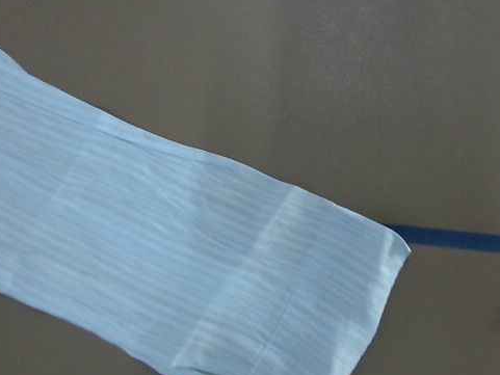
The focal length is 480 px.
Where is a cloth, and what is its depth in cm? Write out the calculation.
Position in the image: (228, 276)
Endpoints: (97, 335), (187, 146)
Size in the image = sqrt((187 - 97)^2 + (335 - 146)^2) = 209 px
Physical size ≈ 11.8 cm
Distance from the camera = focal length * physical size / size in the image = 480 * 11.8 / 209 = 27.1 cm
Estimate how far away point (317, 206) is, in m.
0.28
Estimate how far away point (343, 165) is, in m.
0.28
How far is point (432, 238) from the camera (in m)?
0.27
